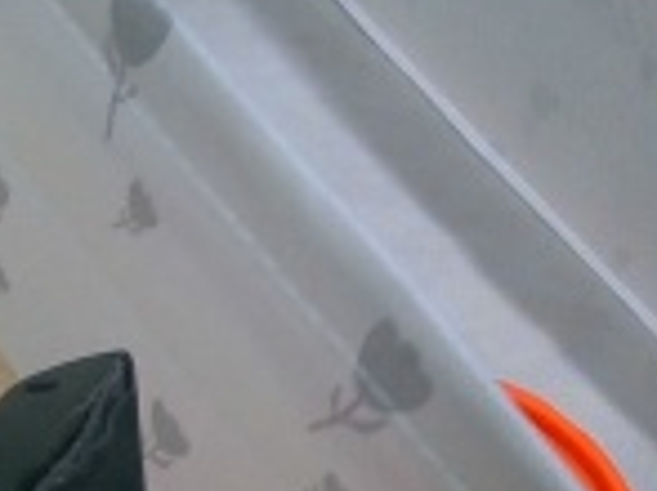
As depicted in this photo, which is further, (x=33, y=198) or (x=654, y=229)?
(x=654, y=229)

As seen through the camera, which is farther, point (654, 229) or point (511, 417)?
point (654, 229)

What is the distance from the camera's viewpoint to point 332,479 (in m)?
0.214

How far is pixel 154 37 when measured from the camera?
0.214m

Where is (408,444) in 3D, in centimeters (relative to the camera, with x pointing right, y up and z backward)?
(1.6, -3.9, -18.8)

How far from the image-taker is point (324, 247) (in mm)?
193

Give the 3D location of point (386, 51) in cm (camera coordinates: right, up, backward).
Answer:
(3.3, 10.5, -54.4)

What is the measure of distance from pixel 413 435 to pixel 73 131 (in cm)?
12.0

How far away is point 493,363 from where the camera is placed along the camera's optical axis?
16.91 inches

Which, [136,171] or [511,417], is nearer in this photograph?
[511,417]

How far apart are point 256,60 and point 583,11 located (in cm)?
16.6

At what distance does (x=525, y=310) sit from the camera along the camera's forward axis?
454 mm

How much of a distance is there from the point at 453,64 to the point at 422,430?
0.364 meters

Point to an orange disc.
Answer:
(583, 470)

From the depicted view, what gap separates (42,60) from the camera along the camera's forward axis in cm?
25.0

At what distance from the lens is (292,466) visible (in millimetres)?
225

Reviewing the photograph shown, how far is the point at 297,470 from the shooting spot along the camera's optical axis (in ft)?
0.735

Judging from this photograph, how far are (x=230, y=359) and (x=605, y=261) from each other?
302 millimetres
